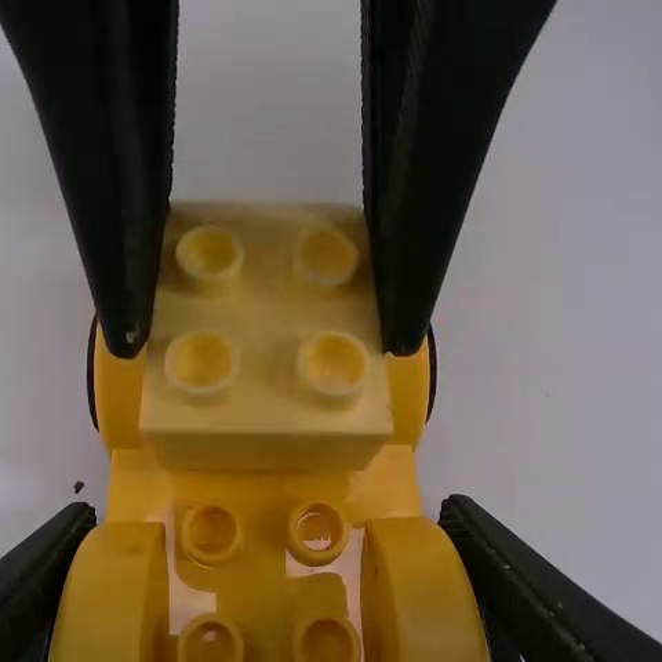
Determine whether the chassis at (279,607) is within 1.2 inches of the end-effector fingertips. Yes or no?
Yes
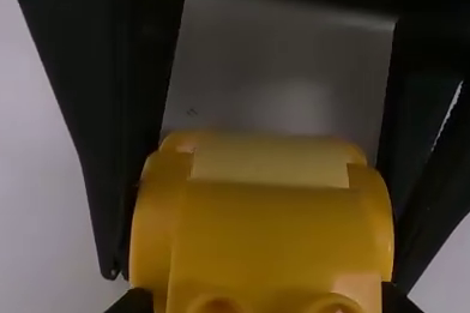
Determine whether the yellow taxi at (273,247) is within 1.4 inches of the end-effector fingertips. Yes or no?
Yes
